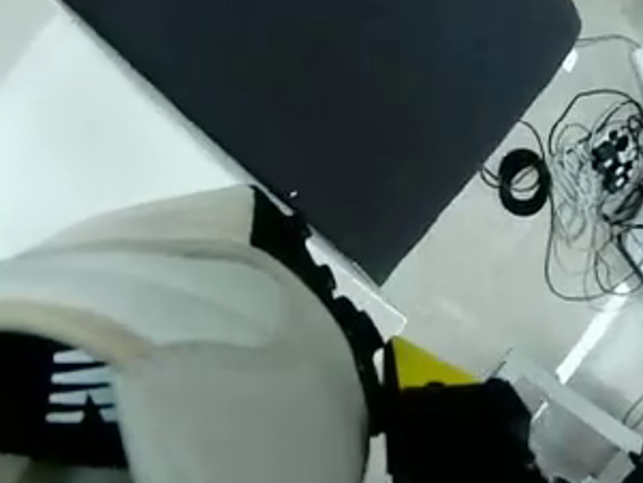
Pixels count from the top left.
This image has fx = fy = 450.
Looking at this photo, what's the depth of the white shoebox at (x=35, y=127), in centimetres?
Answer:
34.0
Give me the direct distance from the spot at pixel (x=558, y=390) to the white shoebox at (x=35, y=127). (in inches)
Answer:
50.5
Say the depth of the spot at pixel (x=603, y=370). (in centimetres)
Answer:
148.8
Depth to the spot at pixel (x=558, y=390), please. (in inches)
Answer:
42.5
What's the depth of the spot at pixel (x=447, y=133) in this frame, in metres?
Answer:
0.406
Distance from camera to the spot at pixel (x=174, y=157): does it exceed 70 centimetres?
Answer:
No
